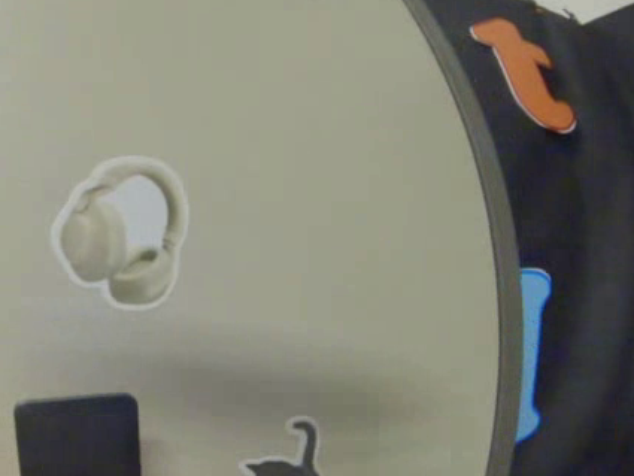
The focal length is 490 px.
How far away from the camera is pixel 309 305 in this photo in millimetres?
219

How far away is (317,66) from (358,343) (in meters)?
0.162

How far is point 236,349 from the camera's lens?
0.200 m

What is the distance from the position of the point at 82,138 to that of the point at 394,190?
153 millimetres

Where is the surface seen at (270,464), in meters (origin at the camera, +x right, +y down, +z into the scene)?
(-0.014, 0.114, 0.197)

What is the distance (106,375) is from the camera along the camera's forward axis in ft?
0.560

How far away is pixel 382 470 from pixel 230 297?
0.419 ft

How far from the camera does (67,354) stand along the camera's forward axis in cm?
16.6

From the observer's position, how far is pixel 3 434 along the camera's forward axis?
14.3cm

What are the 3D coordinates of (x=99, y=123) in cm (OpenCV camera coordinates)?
(-9.1, -6.2, 19.6)

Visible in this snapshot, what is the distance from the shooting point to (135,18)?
0.216 meters

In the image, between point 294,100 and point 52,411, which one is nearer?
point 52,411

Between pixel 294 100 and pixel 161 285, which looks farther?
pixel 294 100

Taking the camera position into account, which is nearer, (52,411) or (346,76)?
(52,411)

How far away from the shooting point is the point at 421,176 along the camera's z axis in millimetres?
260

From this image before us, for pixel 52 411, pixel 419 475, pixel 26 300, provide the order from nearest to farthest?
pixel 52 411
pixel 26 300
pixel 419 475

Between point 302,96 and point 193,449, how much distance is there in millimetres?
199

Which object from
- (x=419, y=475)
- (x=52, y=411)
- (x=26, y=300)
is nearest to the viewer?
(x=52, y=411)

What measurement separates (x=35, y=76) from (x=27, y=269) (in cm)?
10.7

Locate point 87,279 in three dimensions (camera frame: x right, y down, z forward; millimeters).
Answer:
(-93, 18, 178)

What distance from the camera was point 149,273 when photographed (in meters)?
0.191

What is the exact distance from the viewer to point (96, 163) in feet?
0.626

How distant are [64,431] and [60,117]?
15.7cm
